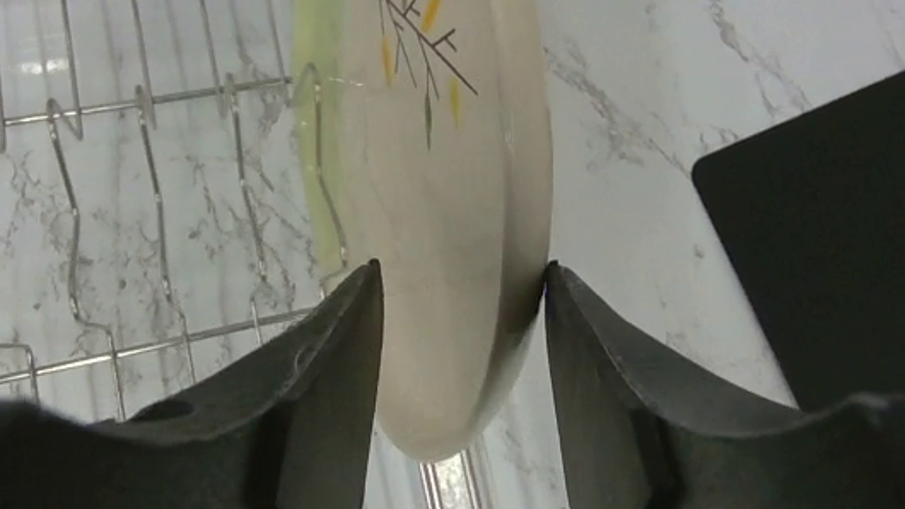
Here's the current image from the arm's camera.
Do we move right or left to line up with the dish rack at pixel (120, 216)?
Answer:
left
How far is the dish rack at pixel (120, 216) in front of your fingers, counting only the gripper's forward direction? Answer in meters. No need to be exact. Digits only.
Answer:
0.11
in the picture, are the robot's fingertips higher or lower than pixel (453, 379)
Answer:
Higher
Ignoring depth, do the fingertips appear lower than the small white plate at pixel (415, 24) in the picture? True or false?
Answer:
True
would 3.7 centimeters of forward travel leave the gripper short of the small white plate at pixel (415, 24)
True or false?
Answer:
True
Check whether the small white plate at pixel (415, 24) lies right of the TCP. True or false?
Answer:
False
